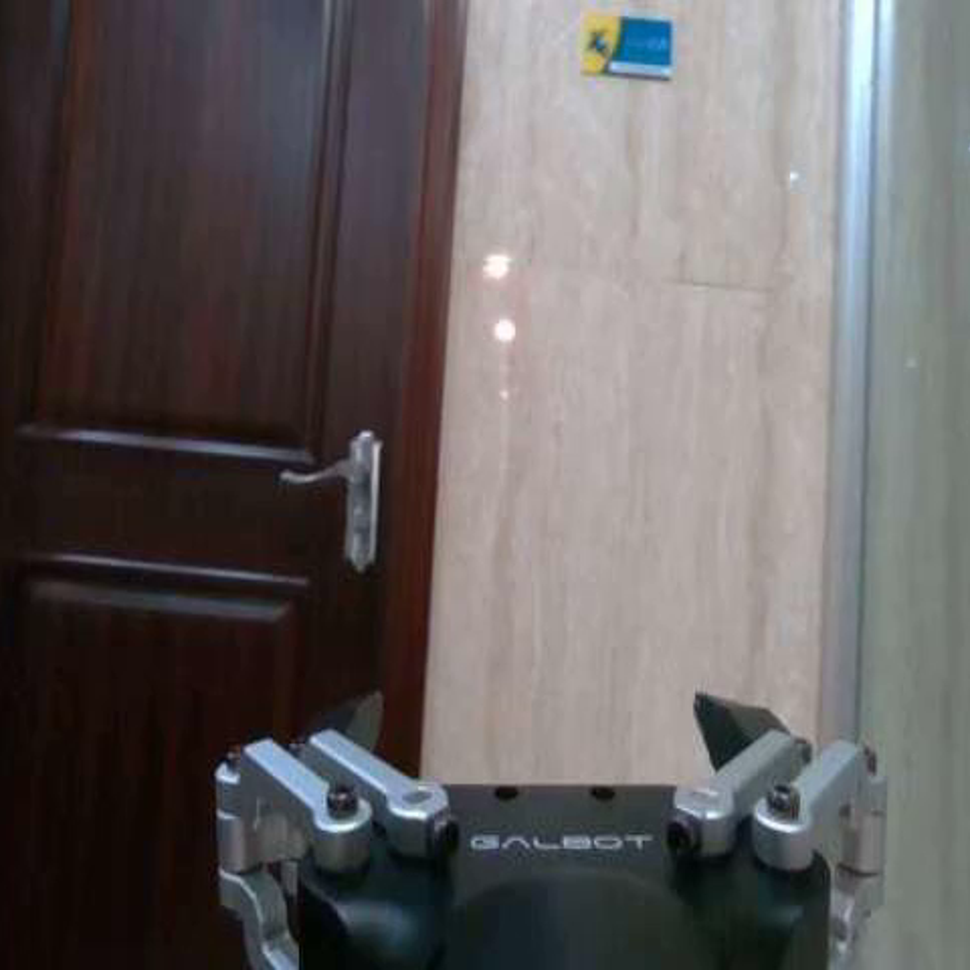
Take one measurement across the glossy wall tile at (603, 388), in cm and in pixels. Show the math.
Physical size ≈ 51.4 cm
Edge pixels: (444, 384), (828, 395)
Size in the image = √((828 − 444)² + (395 − 384)²) = 384 px
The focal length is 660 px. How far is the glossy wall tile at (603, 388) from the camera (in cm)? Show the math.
Depth = focal length × physical size / size in the image = 660 × 51.4 / 384 = 88.3 cm
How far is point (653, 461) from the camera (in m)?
0.87
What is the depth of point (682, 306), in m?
0.88
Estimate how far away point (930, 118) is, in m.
0.82
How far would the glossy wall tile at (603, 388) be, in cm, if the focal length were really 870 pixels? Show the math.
Depth = focal length × physical size / size in the image = 870 × 51.4 / 384 = 116.5 cm
